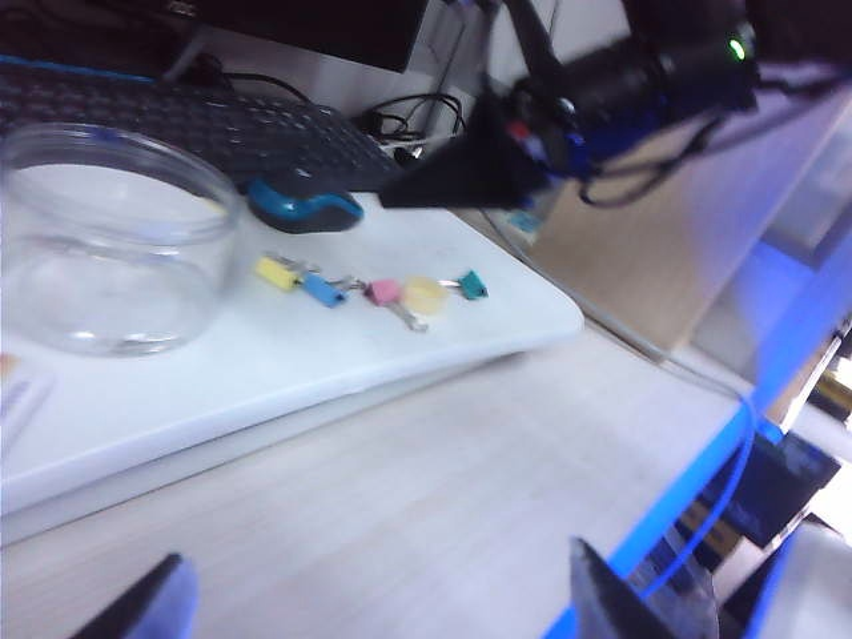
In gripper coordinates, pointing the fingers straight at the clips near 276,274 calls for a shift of 9 centimetres left and 8 centimetres down.
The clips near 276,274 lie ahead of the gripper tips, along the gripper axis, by 28 centimetres.
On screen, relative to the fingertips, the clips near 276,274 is higher.
